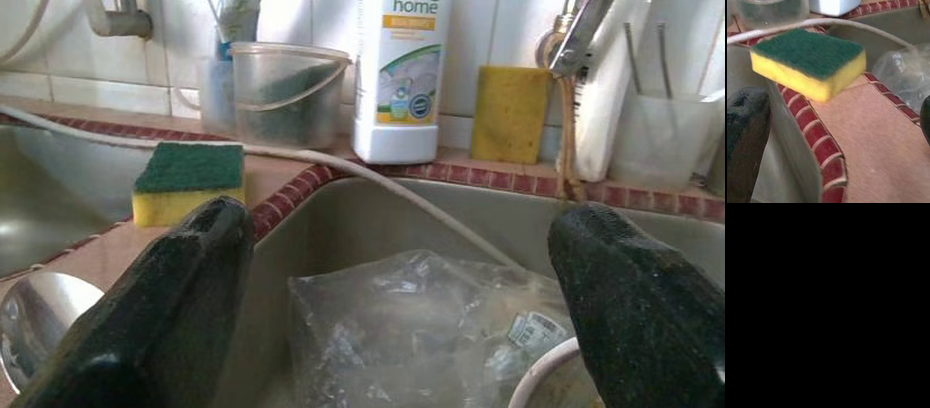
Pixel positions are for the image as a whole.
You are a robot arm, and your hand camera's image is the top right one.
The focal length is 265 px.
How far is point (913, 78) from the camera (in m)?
0.42
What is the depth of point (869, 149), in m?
0.18
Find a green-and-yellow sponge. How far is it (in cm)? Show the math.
Location: (809, 60)
Edges: (751, 49), (857, 77)
Size in pixels = √((857 - 751)² + (77 - 49)²) = 110 px
Physical size ≈ 10.9 cm
Depth = focal length × physical size / size in pixels = 265 × 10.9 / 110 = 26.3 cm
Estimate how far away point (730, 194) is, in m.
0.07
